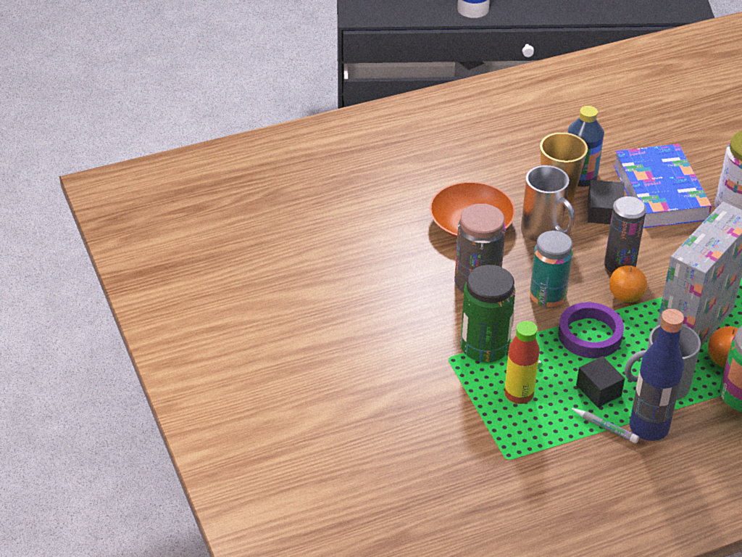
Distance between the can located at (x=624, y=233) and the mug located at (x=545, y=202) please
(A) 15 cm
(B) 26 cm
(A) 15 cm
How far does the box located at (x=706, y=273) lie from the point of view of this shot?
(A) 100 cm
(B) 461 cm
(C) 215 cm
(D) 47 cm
(C) 215 cm
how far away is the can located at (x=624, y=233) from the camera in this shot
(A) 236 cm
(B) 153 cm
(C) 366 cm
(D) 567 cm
(A) 236 cm
